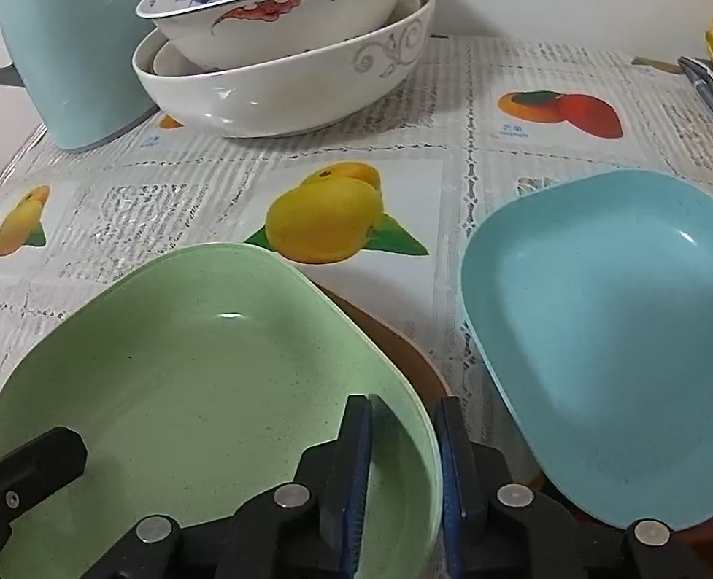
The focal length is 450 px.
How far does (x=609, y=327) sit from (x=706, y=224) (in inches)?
2.96

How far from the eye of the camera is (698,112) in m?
0.246

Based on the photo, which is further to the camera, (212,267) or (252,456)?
(212,267)

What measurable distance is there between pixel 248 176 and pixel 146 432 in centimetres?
15.1

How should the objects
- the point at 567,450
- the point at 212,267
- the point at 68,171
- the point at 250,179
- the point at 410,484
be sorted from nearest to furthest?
the point at 410,484 → the point at 567,450 → the point at 212,267 → the point at 250,179 → the point at 68,171

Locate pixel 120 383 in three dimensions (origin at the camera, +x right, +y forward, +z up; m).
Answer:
(-0.095, 0.159, -0.037)

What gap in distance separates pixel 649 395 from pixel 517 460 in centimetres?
5.8

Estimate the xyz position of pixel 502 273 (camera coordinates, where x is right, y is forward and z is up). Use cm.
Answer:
(5.8, 17.2, 0.7)

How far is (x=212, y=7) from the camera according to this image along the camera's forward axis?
0.175m

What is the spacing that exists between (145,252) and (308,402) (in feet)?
0.449

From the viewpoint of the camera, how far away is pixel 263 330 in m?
0.160

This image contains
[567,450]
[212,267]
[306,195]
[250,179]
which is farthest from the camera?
[250,179]

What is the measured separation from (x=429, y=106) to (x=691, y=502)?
9.87 inches

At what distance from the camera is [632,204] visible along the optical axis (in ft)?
0.578

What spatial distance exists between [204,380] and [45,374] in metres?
0.066

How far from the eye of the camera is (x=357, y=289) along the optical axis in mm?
190

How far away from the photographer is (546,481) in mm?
133

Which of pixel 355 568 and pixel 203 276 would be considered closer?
pixel 355 568

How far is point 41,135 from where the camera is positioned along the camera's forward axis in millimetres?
347

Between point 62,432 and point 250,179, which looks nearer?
point 62,432

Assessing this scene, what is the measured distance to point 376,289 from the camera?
7.42 inches

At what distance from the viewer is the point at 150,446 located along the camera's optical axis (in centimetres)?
14.6

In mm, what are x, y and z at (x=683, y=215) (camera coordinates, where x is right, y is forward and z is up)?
(150, 166, 36)
